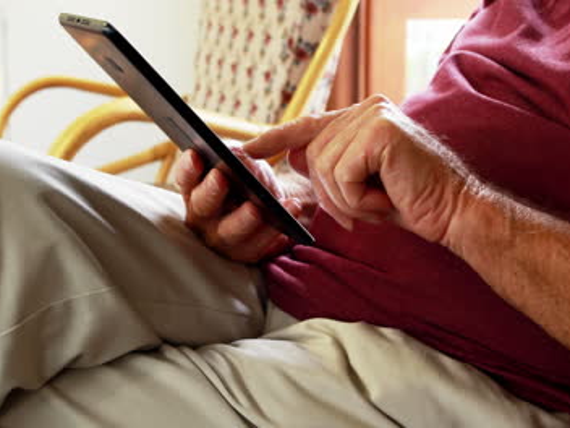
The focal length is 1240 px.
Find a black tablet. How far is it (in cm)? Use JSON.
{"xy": [174, 114], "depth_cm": 82.9}
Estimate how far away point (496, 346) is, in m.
0.847
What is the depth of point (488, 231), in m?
0.794
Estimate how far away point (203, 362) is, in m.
0.834
